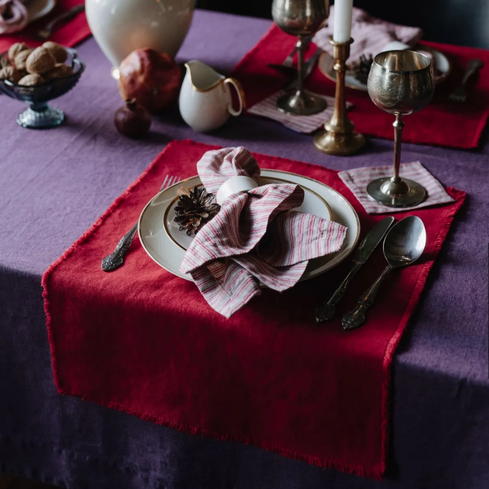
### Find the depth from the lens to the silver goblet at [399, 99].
45.8 inches or so.

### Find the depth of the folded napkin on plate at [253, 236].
42.1 inches or so.

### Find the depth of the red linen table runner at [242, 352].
41.8 inches or so.

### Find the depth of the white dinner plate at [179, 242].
43.9 inches or so.

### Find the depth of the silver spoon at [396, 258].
44.4 inches or so.

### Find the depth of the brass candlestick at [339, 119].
54.3 inches or so.

